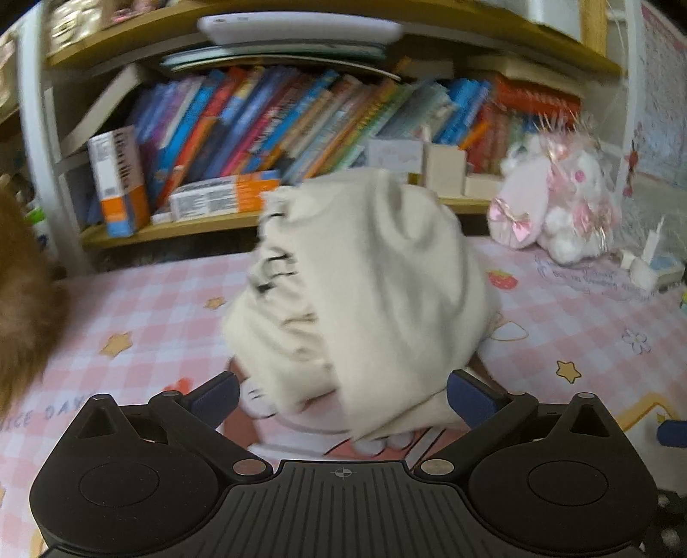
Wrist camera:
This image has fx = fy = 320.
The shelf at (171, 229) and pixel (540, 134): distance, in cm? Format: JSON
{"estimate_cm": 51.3}
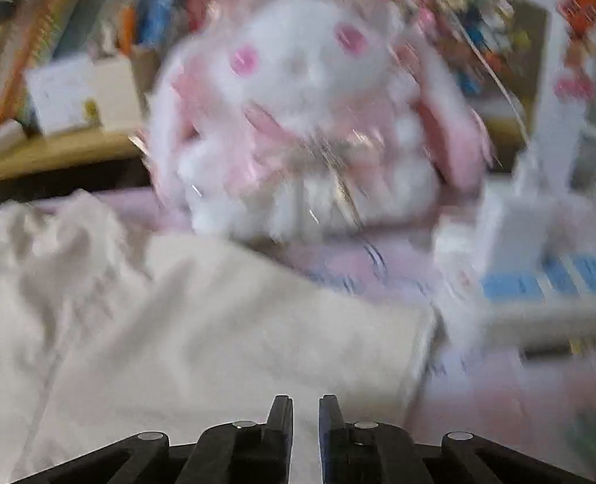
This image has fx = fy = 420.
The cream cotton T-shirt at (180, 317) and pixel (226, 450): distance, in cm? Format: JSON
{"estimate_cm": 16.6}
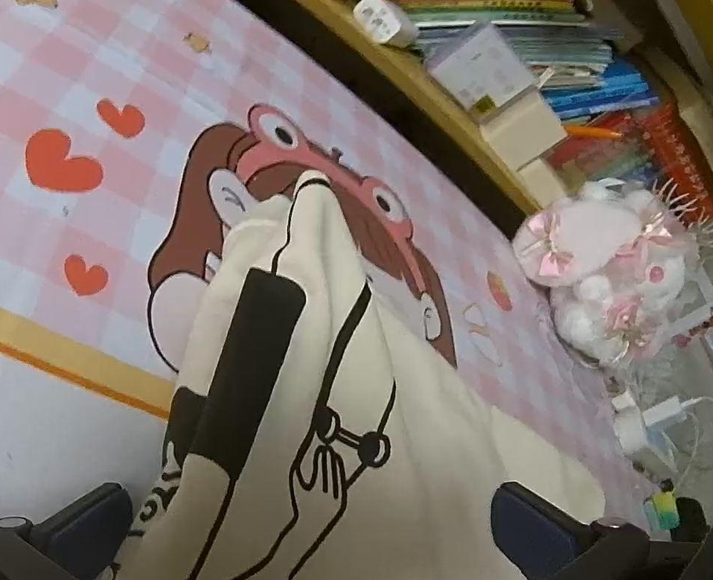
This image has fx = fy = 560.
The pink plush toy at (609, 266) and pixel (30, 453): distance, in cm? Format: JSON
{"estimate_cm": 50.3}
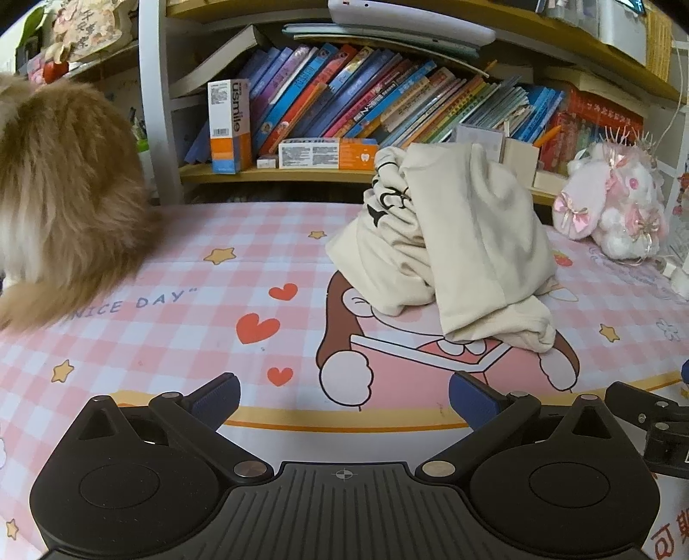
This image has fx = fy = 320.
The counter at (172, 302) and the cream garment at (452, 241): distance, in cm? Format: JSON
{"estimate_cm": 23.1}
